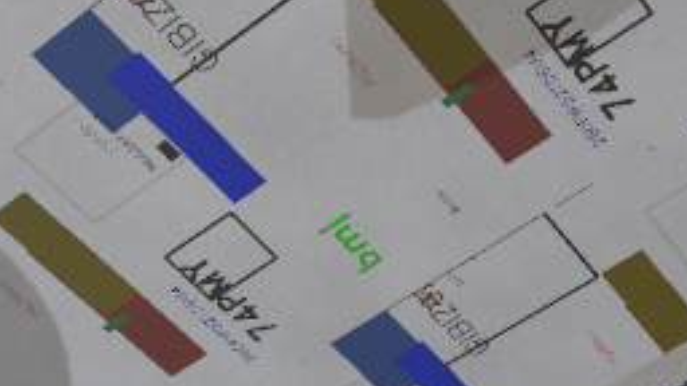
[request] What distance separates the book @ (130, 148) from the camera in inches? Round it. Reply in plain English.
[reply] Looks like 6 inches.
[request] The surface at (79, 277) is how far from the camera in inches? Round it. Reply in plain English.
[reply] I'd estimate 7 inches.
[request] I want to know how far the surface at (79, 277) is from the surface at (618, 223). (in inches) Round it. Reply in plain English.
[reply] My estimate is 3 inches.
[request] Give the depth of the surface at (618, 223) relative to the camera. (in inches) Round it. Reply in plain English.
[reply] 7 inches, roughly.
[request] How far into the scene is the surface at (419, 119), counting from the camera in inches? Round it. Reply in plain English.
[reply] Around 6 inches.
